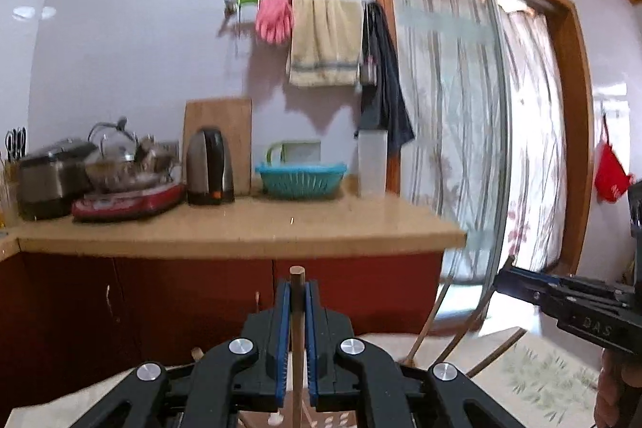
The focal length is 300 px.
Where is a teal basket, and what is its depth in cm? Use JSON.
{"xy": [283, 180], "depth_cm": 84.9}
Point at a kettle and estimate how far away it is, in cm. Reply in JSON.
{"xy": [208, 160], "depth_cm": 79.3}
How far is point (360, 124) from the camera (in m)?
0.998
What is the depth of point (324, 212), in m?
0.739
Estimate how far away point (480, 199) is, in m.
1.324
